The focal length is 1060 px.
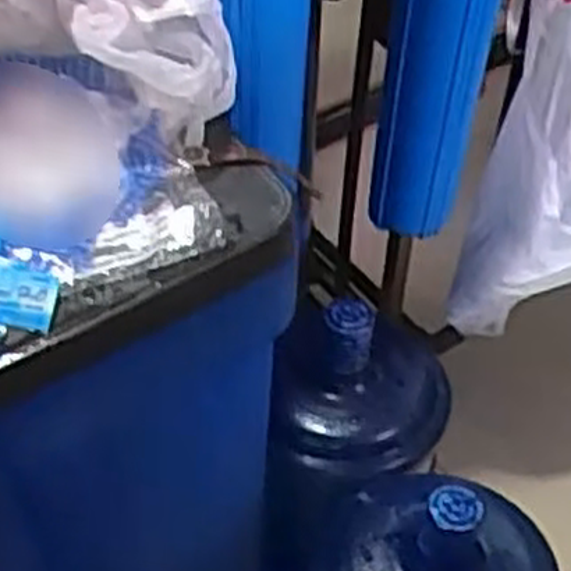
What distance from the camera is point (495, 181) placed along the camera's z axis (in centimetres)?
134.3

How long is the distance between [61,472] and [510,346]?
3.610ft

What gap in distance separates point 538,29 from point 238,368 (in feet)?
1.753

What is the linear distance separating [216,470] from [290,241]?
11.47 inches

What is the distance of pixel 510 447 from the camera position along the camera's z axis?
1.790 meters

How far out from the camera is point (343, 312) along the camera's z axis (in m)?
1.157

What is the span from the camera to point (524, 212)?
4.403 feet

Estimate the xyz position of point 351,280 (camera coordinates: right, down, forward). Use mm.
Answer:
(107, -6, 1785)

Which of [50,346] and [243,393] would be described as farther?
[243,393]

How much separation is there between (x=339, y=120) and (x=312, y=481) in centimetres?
103.2

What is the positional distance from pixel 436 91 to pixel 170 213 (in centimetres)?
53.0

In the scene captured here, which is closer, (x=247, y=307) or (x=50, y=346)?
(x=50, y=346)

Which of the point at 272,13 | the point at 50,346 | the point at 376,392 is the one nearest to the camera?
the point at 50,346

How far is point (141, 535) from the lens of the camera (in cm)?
98.5

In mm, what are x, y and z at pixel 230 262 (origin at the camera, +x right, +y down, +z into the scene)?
(-44, -18, 851)

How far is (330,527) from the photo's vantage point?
1.224m

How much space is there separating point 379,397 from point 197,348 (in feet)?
1.313

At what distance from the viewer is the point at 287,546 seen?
1280mm

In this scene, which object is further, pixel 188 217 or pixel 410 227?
pixel 410 227

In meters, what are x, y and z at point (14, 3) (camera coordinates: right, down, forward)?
(-0.223, -0.231, 0.883)

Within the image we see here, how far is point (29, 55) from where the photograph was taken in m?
0.900

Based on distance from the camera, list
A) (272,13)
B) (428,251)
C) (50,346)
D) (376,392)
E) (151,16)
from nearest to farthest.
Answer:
(50,346), (151,16), (272,13), (376,392), (428,251)

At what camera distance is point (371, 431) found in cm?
121.2
